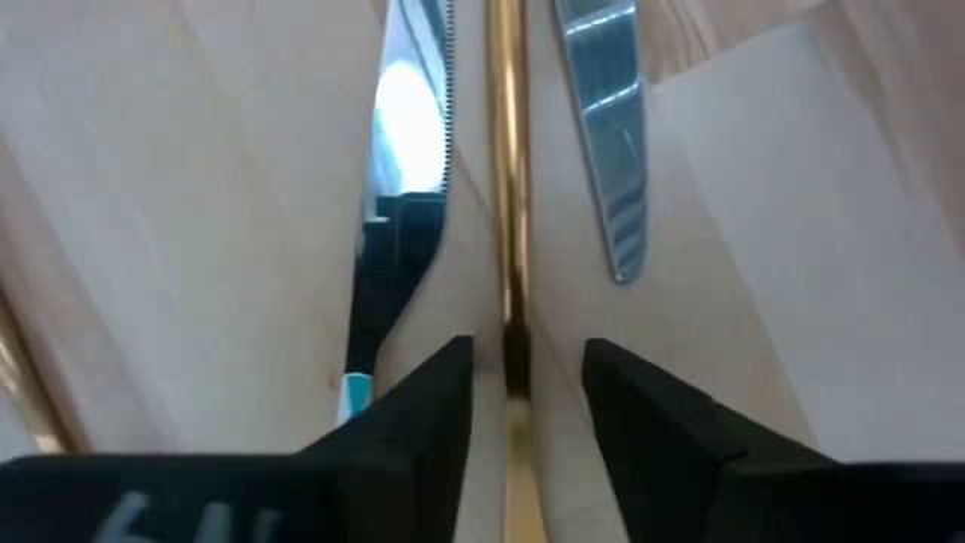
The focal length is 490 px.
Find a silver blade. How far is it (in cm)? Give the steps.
Location: (410, 159)
Opposite edges: (363, 208), (444, 218)
Size in the image = sqrt((444 - 363)^2 + (218 - 208)^2) = 82 px
Actual size: about 1.5 cm
Distance = focal length * actual size / size in the image = 490 * 1.5 / 82 = 9.0 cm
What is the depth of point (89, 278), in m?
0.092
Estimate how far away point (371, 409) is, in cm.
7.1
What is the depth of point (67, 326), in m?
0.093
